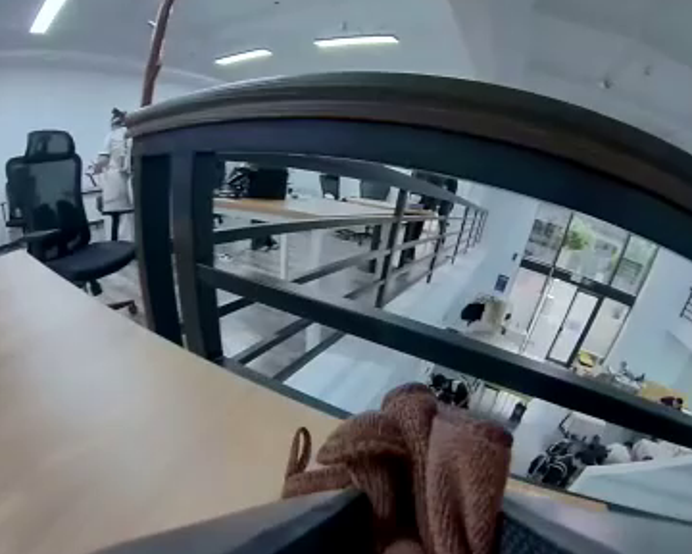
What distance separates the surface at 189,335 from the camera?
488 millimetres

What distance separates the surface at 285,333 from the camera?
944 millimetres

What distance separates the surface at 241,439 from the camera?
185 millimetres

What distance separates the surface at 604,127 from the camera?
152 millimetres

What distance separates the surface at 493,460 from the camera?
57 millimetres

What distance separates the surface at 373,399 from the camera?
1164 millimetres

